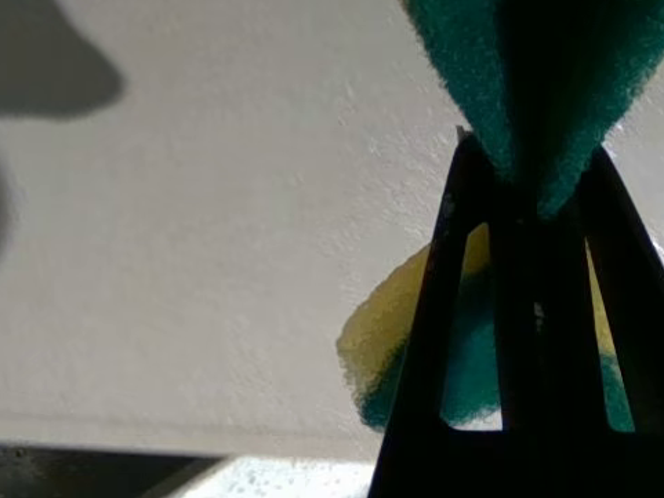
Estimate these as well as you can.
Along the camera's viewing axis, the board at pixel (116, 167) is 29.0 centimeters out.
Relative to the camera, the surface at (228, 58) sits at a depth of 28.9 centimeters.
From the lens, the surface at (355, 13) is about 29.3 centimeters away.
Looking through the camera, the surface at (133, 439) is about 30.6 centimeters away.
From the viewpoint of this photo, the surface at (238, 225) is 29.9 centimeters away.
